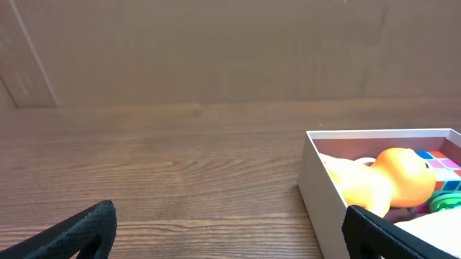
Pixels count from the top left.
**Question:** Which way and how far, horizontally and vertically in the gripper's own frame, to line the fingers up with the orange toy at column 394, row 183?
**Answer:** 0.179 meters to the right / 0.092 meters down

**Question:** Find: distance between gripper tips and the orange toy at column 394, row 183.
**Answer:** 0.241 meters

